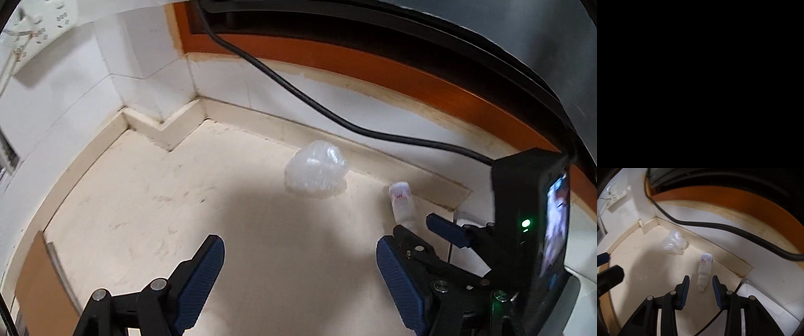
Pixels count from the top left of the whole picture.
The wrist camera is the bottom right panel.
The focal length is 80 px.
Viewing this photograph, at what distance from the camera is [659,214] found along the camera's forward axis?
0.252 meters

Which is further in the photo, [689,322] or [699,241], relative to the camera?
[699,241]

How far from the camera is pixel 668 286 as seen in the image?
0.459 ft

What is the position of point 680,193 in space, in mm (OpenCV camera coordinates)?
(-38, -122, 114)

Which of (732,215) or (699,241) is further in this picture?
(699,241)

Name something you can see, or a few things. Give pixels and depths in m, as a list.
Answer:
- small white bottle (704,269): 0.137 m

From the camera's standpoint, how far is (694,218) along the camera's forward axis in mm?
141

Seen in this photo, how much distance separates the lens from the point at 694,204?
11.7cm

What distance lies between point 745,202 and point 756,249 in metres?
0.065

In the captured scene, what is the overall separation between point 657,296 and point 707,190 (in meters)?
0.202

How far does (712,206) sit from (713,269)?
0.116m

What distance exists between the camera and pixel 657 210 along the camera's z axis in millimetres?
243

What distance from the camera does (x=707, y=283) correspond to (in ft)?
0.469

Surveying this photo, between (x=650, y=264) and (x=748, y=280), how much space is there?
0.232 meters

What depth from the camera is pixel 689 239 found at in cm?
20.2

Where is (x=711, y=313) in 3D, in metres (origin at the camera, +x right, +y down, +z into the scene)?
(0.019, 0.096, 0.107)

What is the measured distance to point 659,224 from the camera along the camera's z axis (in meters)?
0.313

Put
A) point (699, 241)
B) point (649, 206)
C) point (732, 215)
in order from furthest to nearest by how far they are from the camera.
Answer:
point (649, 206), point (699, 241), point (732, 215)
